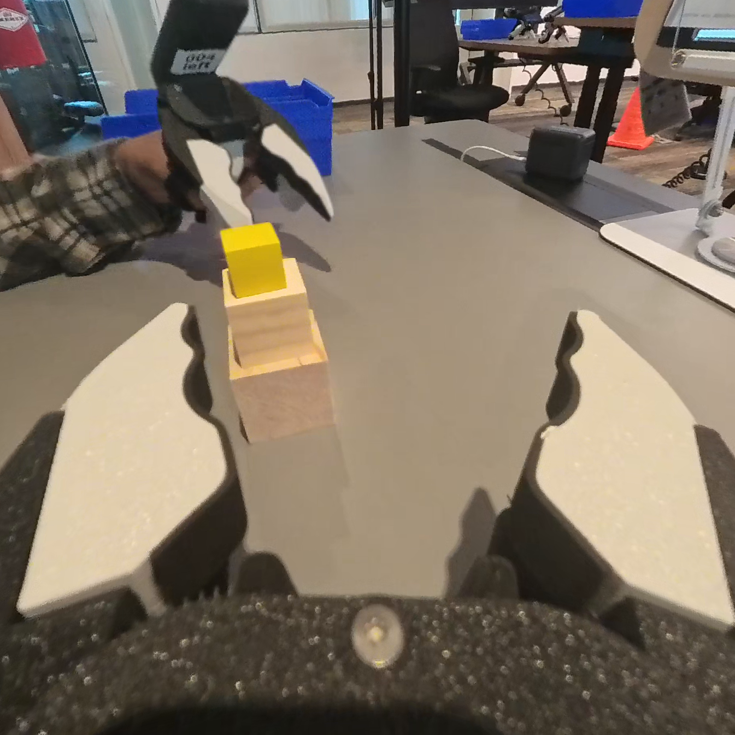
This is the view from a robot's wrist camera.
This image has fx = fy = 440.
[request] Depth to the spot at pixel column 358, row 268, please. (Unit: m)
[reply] 0.410 meters
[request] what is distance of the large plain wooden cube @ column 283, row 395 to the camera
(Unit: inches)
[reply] 9.5 inches
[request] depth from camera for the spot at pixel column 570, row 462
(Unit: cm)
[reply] 7.5 centimeters
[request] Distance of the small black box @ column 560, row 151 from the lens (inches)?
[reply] 21.5 inches
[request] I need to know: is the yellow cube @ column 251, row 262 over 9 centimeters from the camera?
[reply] yes
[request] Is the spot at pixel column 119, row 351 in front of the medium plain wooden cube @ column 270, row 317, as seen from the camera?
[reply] yes
